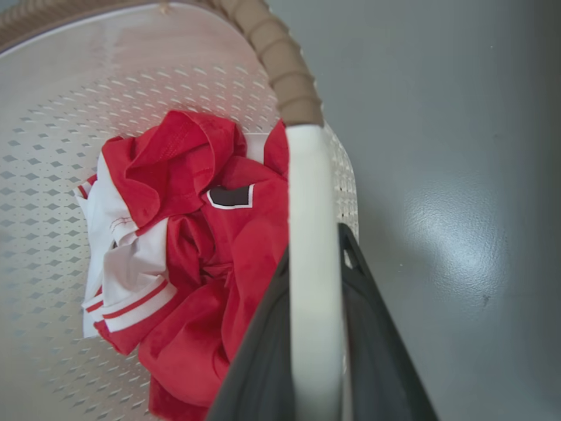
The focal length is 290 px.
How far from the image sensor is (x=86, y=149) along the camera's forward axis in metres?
0.222

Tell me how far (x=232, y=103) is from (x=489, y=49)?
179 millimetres

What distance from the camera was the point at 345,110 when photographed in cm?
22.2

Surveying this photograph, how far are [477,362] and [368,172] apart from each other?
0.153 meters

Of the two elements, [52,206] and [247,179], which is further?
[52,206]

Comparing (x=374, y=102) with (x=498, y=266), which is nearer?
(x=498, y=266)

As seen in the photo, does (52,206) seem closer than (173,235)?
No

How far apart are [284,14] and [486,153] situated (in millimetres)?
201

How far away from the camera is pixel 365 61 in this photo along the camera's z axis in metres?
0.217

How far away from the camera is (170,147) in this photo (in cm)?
19.1

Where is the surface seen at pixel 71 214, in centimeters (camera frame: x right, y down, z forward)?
(-16.5, 0.3, 23.8)

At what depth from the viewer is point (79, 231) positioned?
23.9 centimetres

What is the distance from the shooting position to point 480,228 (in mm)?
180

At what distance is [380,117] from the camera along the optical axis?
0.210 meters

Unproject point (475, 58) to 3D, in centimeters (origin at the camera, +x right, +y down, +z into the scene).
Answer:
(13.6, -10.6, 18.3)

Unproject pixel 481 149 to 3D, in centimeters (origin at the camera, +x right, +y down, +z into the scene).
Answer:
(13.7, -4.1, 18.1)

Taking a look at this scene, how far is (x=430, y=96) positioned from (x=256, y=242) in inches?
6.37

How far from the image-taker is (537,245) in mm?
166

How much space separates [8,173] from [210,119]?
0.152 meters

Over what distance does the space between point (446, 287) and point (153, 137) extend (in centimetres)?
22.0

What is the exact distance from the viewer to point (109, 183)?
0.671 ft
